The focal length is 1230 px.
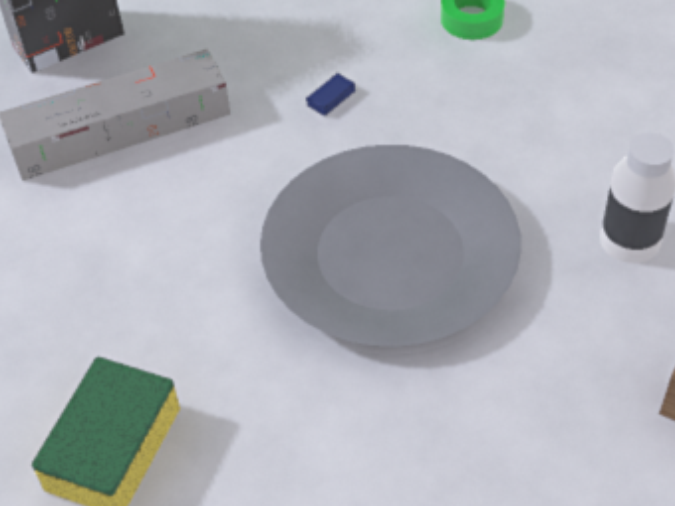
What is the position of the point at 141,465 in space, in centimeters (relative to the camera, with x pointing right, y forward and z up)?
(-12.5, 78.5, -13.6)

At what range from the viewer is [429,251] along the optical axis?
89.9 cm

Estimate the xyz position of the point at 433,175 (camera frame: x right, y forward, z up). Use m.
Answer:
(0.073, 0.935, 0.058)

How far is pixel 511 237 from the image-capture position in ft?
2.914

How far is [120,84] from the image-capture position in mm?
975

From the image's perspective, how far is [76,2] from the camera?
3.337 ft

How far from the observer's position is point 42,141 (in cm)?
94.3

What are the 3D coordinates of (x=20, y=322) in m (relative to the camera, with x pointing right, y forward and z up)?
(-0.224, 0.879, -0.049)

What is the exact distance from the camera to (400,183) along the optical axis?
0.937 meters

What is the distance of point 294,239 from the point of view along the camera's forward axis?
903 millimetres

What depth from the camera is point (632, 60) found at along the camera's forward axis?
1.024 m

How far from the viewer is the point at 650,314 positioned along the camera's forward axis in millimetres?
861
